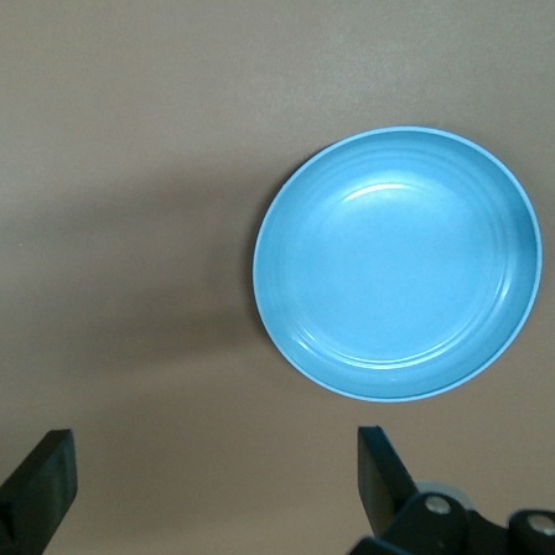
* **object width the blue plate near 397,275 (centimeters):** 19.5
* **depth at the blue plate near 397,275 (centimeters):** 35.3
